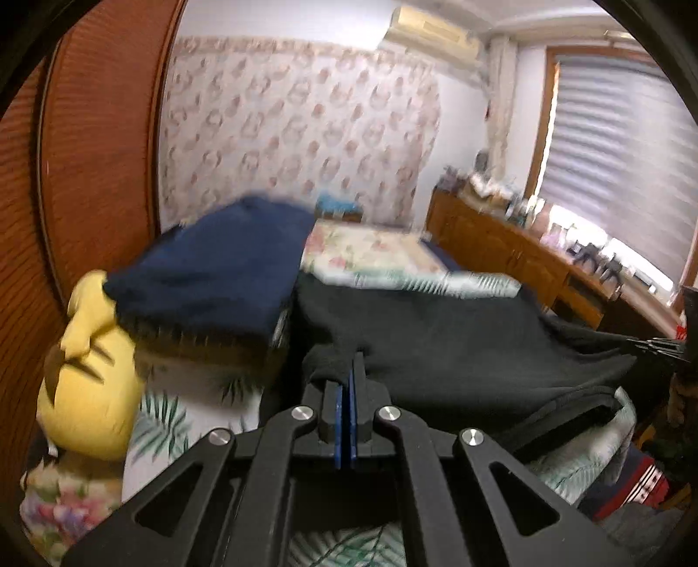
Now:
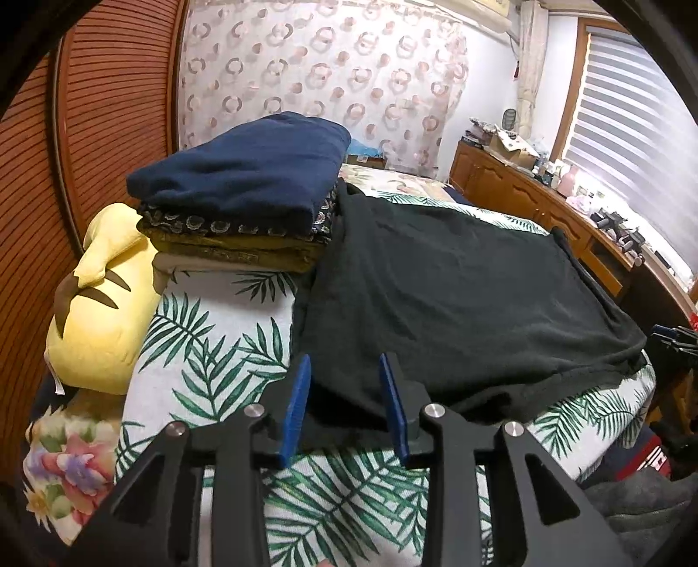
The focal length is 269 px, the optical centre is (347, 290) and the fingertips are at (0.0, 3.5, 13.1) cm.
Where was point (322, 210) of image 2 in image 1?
[277, 323]
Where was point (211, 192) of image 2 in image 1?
[177, 309]
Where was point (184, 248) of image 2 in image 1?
[159, 350]
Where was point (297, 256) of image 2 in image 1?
[260, 364]
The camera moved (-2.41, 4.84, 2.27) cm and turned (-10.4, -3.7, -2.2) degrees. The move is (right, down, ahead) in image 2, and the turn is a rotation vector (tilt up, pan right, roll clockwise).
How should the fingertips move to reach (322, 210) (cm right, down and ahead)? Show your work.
Same point in image 1: (277, 323)
Lens distortion: small
With the camera's turn undone = (277, 323) rotated by (10.4, 3.7, 2.2) degrees = (295, 272)
Parallax in y = 272 - 210 = 62 px
Pixels from centre = 272 - 290 = -18 px
Depth = (focal length * move down - pixels from centre * move ahead) / parallax = (269 * 4.84 - (-18) * 2.27) / 62 = (1301.96 - (-40.86)) / 62 = 1342.82 / 62 = 21.7 cm
Right of the camera ≈ -2.1 cm
Down from the camera ≈ -6.7 cm
From the fingertips = (right, down, depth) - fingertips = (-2.1, -6.7, 21.7) - (0.0, 3.5, 13.1) = (-2.1, -10.2, 8.6) cm
If I closed now, would that point be between the fingertips? no
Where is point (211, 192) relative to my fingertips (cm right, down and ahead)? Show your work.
Same point in image 1: (177, 309)
Lens distortion: too large to triangulate
Estimated depth ≈ 17.1 cm
Right of the camera ≈ -10.0 cm
Down from the camera ≈ -7.3 cm
From the fingertips = (right, down, depth) - fingertips = (-10.0, -7.3, 17.1) - (0.0, 3.5, 13.1) = (-10.0, -10.8, 4.0) cm
If I closed now, would that point be between the fingertips? no
